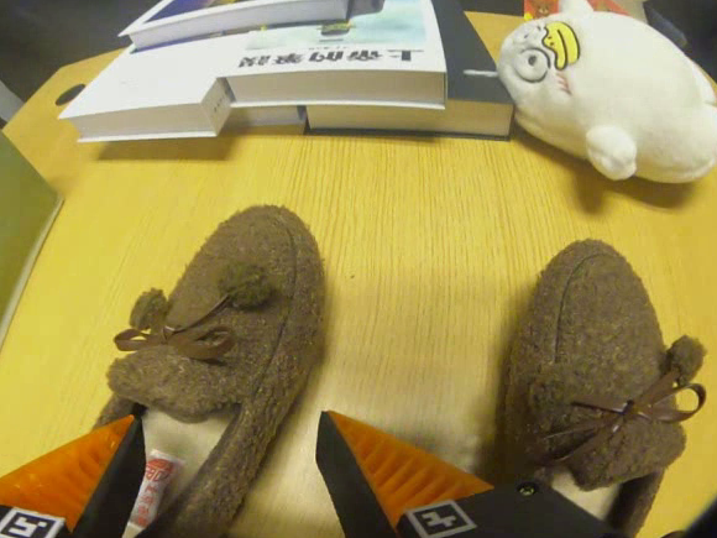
(1) Estimate, in the real 3D scene, the distance from the wooden table at (415, 209) to the point at (438, 151). No need to be exact. Spell it out.
Solution: Seven centimetres.
(2) What is the depth value of the wooden table at (415, 209)? No need to be exact. Spell it out.
Solution: Twenty-seven centimetres.
(3) Compute the depth of the point at (450, 191) in camera coordinates. No need to be exact. Spell it out.
Solution: Twenty-eight centimetres.
(4) Is the point at (438, 151) or the point at (326, 278) the nearer one?
Solution: The point at (326, 278).
